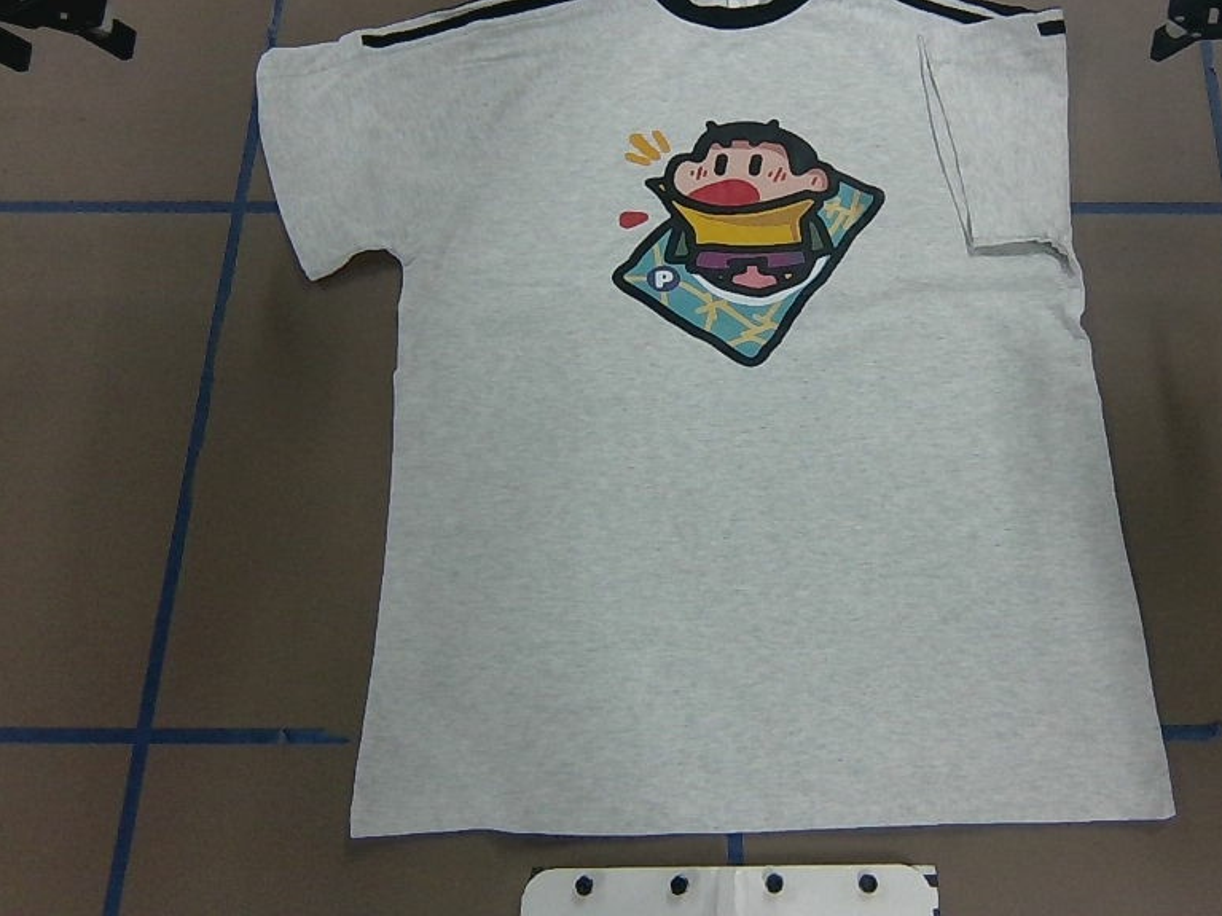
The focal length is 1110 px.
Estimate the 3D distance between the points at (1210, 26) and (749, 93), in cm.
38.7
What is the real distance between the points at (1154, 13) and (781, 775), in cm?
70.4
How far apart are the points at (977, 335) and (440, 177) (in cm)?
44.6
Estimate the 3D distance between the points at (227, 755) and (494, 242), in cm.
41.0
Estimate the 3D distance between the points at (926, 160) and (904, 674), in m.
0.407
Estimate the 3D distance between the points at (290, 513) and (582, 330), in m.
0.248
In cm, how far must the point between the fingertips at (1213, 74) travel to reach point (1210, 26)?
7.3
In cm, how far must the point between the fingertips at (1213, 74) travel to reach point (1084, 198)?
18.2
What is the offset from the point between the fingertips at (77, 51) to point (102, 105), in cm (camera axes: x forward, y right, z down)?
17.2, -8.5, 0.0
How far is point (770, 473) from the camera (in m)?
0.819
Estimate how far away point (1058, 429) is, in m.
0.831
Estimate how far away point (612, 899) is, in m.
0.708
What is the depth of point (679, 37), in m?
0.946
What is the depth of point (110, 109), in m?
0.929
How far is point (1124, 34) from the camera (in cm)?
96.7
